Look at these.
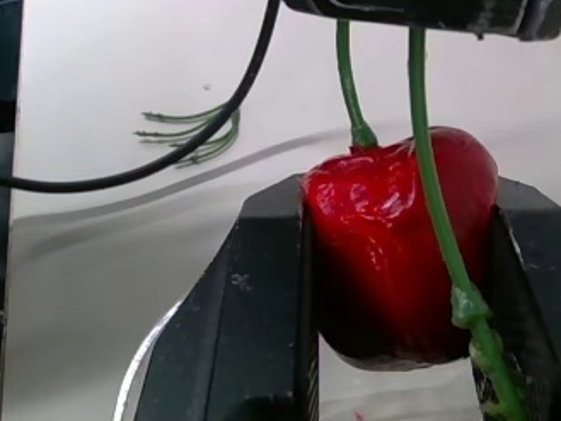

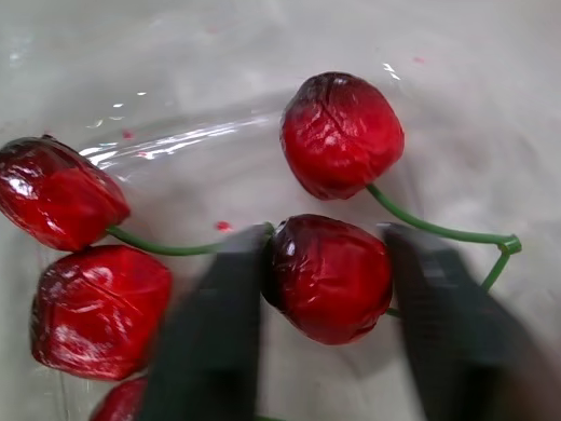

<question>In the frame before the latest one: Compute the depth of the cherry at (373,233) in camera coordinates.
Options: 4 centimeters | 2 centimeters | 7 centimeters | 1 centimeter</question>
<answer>7 centimeters</answer>
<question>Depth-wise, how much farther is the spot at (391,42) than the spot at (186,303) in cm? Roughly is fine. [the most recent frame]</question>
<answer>5 centimeters</answer>
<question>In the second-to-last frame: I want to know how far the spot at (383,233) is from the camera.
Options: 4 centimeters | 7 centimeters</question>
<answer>7 centimeters</answer>
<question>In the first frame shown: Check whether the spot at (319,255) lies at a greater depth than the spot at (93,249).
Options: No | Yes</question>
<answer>No</answer>
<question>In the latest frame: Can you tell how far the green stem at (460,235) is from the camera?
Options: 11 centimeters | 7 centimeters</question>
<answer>11 centimeters</answer>
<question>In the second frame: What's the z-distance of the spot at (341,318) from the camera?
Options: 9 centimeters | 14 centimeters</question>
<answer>9 centimeters</answer>
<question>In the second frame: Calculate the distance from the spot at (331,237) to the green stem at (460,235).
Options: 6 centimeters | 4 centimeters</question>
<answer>4 centimeters</answer>
